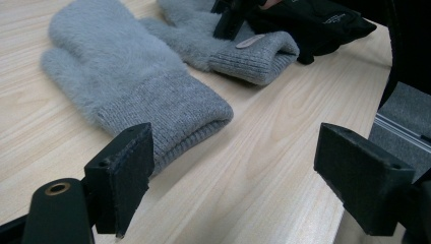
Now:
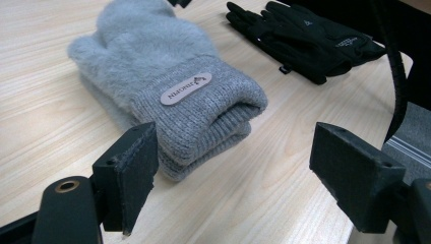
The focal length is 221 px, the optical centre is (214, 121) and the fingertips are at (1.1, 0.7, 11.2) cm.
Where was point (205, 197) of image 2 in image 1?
[186, 191]
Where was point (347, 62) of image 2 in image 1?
[335, 40]
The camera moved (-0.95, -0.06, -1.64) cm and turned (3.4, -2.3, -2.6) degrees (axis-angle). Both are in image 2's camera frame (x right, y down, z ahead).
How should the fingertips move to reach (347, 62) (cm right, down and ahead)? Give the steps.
In image 1: (335, 40)
Lens distortion: small
Without the rotation = (335, 40) rotated by (-3.4, 2.3, 2.6) degrees = (348, 59)
Disparity in y = 59 − 62 = -3 px, too small to triangulate
Depth ≈ 29.4 cm
Right of the camera = (x − centre x) × depth / focal length = (347 − 214) × 29.4 / 221 = 17.7 cm
Down from the camera = (y − centre y) × depth / focal length = (62 − 121) × 29.4 / 221 = -7.8 cm
From the fingertips = (right, down, depth) − fingertips = (17.7, -7.8, 29.4) − (1.1, 0.7, 11.2) = (16.6, -8.5, 18.2) cm
Is that point where the fingertips would close? no
